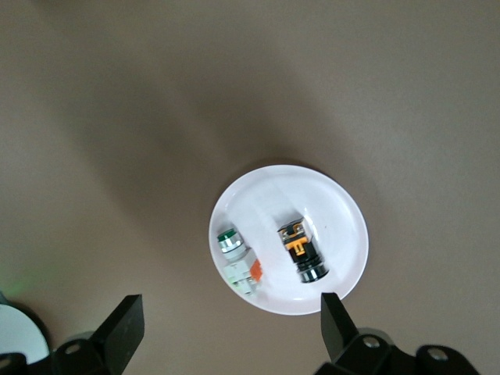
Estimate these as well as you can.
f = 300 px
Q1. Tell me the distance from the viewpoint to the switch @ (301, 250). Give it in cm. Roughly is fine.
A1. 33

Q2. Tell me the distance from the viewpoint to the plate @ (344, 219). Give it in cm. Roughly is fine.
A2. 34

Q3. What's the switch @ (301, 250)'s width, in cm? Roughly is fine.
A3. 3

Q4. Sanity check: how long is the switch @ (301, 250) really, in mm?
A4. 67

